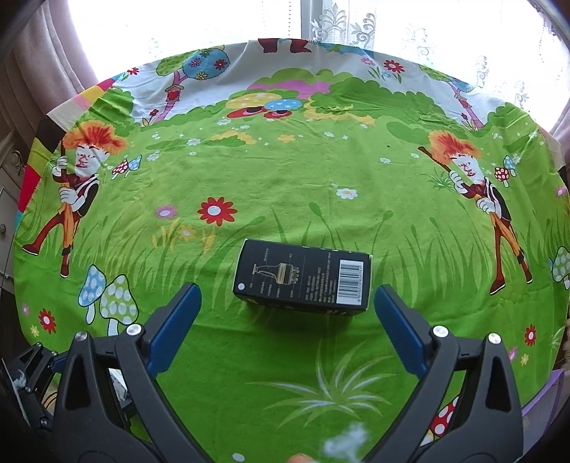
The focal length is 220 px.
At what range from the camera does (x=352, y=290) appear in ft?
0.402

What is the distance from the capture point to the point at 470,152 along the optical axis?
0.253 meters

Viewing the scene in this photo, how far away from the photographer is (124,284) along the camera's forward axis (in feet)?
0.535

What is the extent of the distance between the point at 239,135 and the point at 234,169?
6.5 centimetres

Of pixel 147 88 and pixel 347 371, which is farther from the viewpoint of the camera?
pixel 147 88

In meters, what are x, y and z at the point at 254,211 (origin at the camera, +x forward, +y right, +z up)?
(0.201, -0.031, 0.009)

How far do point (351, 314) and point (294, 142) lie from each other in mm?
198

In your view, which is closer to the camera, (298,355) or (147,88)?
(298,355)

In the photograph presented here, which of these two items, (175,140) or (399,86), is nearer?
(175,140)

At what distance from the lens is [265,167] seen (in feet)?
0.759

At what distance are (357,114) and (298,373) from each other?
1.057ft

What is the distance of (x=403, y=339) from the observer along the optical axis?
0.071 m

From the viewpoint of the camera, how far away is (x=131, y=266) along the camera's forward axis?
17.3 cm

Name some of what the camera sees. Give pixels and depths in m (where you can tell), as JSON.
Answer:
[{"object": "black box", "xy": [303, 278], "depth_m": 0.128}, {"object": "cabinet", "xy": [7, 214]}]

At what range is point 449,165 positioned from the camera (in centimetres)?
23.4

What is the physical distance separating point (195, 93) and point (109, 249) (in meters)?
0.320

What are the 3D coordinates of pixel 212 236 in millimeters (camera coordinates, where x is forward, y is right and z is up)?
(189, -68, -14)

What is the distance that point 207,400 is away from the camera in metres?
0.117
